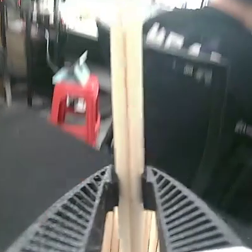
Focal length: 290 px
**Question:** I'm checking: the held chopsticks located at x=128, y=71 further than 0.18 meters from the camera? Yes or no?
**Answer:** No.

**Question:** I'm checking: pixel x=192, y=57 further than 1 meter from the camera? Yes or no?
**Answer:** No.

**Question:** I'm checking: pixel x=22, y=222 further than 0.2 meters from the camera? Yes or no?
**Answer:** Yes.

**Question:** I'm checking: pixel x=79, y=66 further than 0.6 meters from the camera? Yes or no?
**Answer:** Yes.

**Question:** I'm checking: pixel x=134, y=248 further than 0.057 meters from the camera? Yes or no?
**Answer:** Yes.

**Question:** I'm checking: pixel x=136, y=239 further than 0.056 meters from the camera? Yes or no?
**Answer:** Yes.

